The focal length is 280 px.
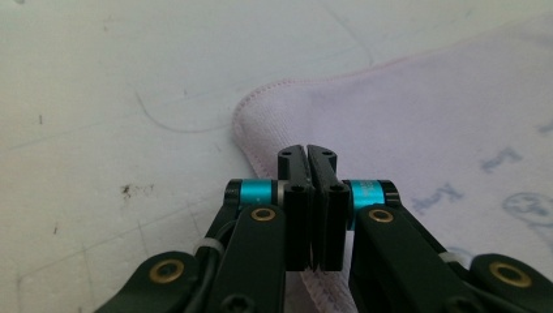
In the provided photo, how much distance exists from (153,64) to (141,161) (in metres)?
0.063

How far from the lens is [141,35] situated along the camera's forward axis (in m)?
0.169

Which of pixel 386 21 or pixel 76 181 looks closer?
pixel 76 181

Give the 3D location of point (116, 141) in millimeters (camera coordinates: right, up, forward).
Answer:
(-73, 7, 128)

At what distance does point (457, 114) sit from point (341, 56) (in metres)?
0.078

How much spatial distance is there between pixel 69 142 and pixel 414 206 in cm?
15.8

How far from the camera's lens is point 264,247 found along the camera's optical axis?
60mm

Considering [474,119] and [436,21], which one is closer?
[474,119]

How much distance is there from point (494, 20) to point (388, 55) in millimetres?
125

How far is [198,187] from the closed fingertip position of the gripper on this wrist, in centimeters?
4.4

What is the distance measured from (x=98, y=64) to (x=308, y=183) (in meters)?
0.139

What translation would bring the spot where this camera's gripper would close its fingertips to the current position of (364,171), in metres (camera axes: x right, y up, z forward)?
(0.032, 0.000, 0.019)

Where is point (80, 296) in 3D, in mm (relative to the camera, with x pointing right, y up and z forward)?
(-66, -47, 95)

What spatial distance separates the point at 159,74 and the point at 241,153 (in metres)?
0.072

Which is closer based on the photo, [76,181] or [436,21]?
[76,181]

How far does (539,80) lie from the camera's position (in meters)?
0.196

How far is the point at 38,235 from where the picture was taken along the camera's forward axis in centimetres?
10.3

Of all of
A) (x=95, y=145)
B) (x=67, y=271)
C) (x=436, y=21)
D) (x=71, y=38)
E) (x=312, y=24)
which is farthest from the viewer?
(x=436, y=21)

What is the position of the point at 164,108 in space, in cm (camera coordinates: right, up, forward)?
(-5.6, 2.4, 14.2)

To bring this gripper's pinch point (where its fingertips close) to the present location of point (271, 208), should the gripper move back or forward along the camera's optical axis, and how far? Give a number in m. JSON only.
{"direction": "back", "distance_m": 0.040}

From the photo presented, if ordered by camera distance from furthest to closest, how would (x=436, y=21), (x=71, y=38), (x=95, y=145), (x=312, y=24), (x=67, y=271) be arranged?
(x=436, y=21), (x=312, y=24), (x=71, y=38), (x=95, y=145), (x=67, y=271)

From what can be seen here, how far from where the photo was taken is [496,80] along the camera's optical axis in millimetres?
190

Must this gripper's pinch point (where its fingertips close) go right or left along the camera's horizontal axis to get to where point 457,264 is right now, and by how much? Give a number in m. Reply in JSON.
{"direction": "right", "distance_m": 0.030}

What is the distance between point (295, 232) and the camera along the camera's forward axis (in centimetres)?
7.9

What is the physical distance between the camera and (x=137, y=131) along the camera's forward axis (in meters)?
0.133

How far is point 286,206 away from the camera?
3.07 inches

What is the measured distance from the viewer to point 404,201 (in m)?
0.131
